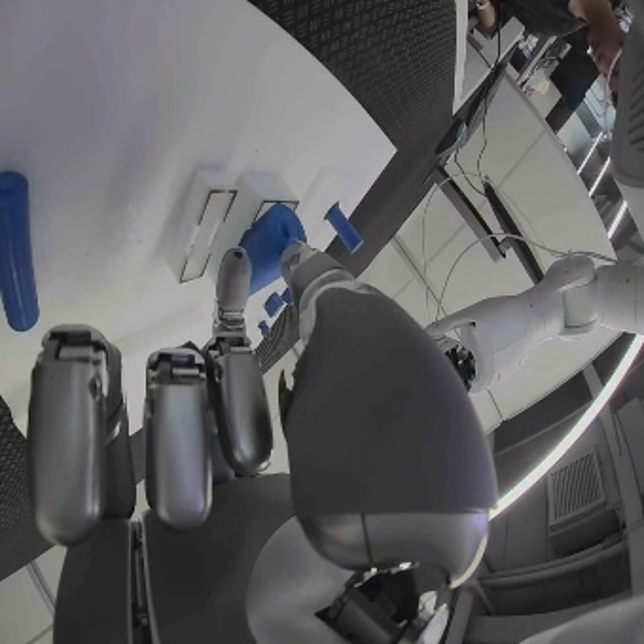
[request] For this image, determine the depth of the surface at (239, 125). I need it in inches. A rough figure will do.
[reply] About 4 in
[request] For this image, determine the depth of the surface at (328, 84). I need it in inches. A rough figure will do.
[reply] About 5 in
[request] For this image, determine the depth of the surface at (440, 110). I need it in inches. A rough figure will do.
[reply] About 14 in
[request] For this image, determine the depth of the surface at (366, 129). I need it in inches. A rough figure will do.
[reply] About 8 in
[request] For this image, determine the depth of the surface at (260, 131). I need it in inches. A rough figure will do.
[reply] About 5 in
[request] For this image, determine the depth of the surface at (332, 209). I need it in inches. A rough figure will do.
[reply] About 10 in
